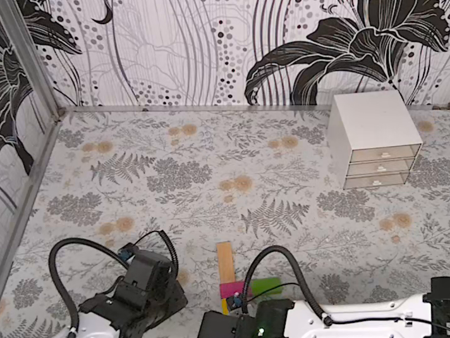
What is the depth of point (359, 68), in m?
1.18
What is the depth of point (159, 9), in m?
1.05
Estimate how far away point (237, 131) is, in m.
1.20
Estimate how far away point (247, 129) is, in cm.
119.9
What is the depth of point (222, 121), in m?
1.22
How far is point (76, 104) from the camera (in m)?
1.27
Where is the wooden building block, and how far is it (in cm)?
(225, 254), 95.6 cm
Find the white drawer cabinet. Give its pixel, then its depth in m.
(375, 138), 0.981 m
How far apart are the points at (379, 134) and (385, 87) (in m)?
0.29
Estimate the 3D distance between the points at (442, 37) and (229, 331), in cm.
86.9
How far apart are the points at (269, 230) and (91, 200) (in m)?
0.41
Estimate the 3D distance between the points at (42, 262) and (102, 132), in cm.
36.8
